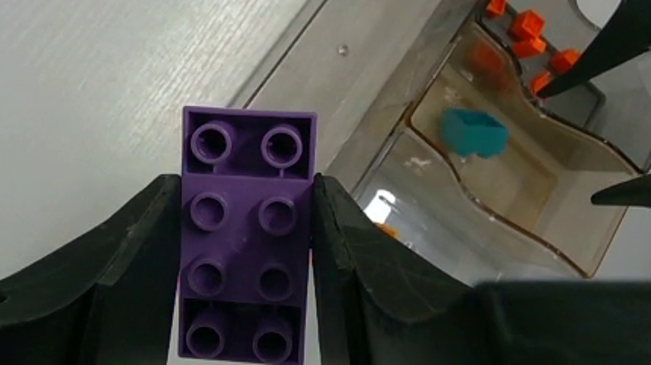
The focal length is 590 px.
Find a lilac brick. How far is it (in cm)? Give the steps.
Position in the image: (249, 159)
Edge pixels: (237, 359), (250, 110)
Size in pixels = √((250 - 237)² + (359 - 110)²) = 249 px
True size ≈ 5.8 cm
Distance from the camera = focal length × true size / size in pixels = 590 × 5.8 / 249 = 13.7 cm
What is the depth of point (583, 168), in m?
0.416
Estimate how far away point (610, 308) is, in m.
0.033
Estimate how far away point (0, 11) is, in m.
0.332
